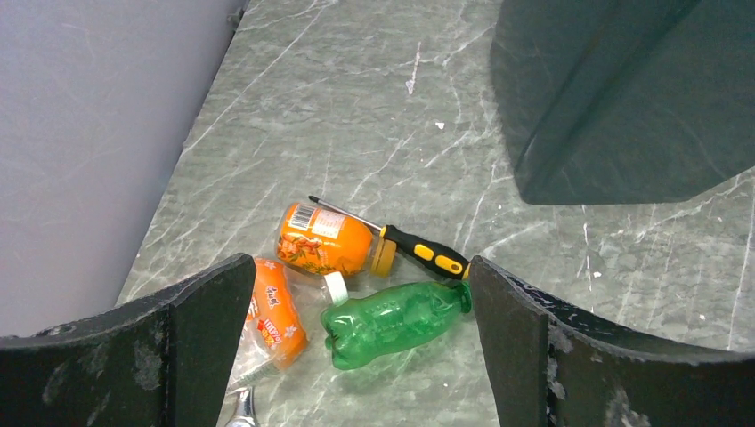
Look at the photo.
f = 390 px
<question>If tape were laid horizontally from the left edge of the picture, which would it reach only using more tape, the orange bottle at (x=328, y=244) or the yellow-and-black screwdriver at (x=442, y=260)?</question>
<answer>The yellow-and-black screwdriver.</answer>
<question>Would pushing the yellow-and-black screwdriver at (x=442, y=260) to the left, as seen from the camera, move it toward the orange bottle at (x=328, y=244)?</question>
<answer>Yes.</answer>
